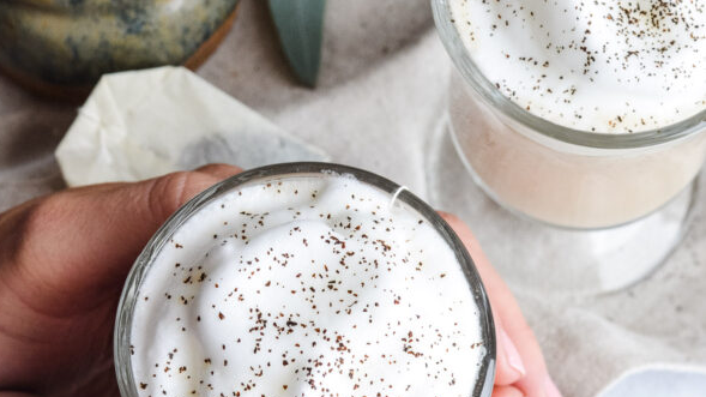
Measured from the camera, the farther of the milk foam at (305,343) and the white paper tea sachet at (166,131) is the white paper tea sachet.
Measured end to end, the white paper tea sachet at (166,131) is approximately 3 inches.
